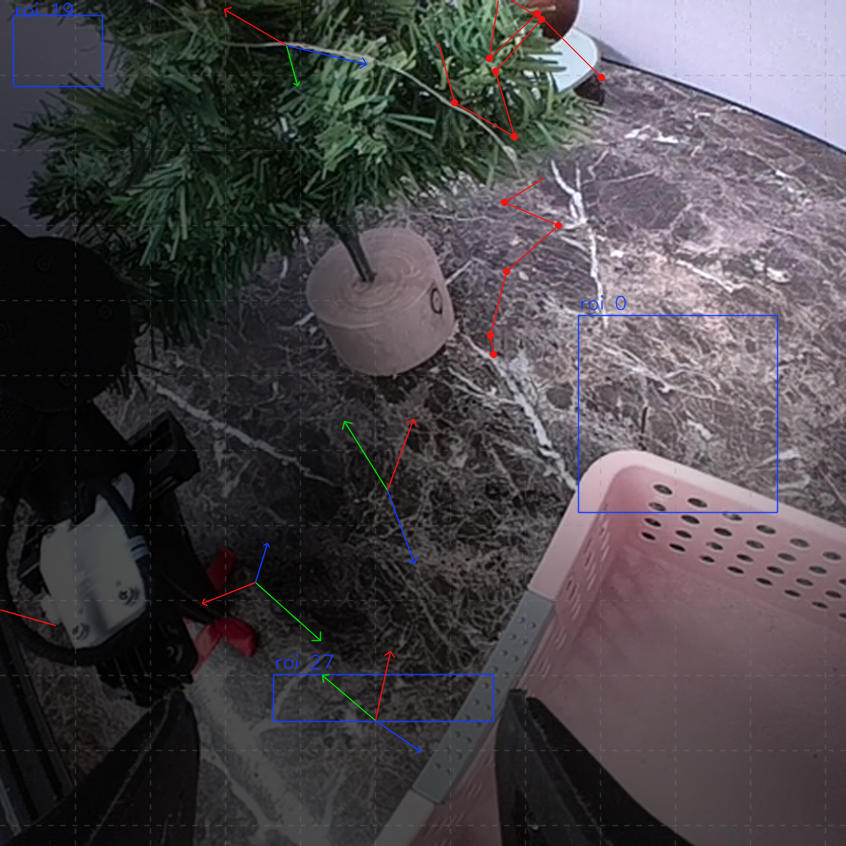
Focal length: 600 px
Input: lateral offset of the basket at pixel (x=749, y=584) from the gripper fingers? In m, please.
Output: right by 0.179 meters
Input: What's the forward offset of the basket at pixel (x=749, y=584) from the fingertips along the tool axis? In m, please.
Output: 0.108 meters
